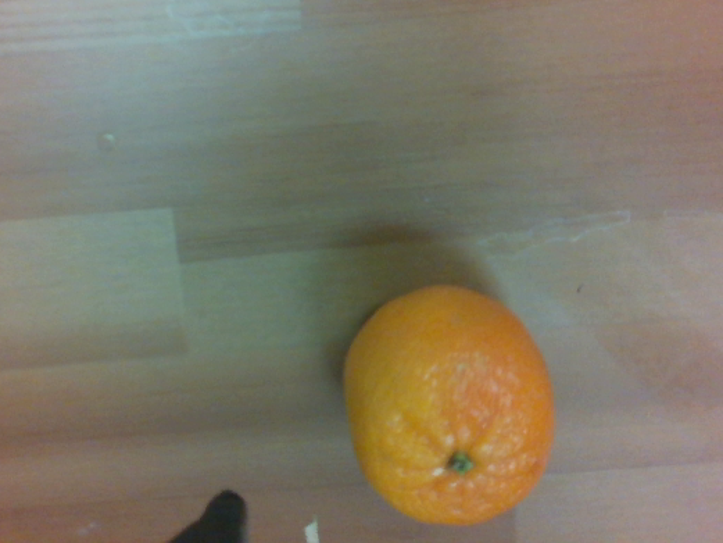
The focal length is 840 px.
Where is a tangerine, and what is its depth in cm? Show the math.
Position in the image: (448, 404)
Edges: (351, 425), (549, 386)
Apparent size = √((549 − 351)² + (425 − 386)²) = 202 px
Actual size ≈ 4.5 cm
Distance from the camera = focal length × actual size ÷ apparent size = 840 × 4.5 ÷ 202 = 18.7 cm
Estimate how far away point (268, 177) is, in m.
0.21
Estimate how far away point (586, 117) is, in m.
0.20
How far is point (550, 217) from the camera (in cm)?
20.8
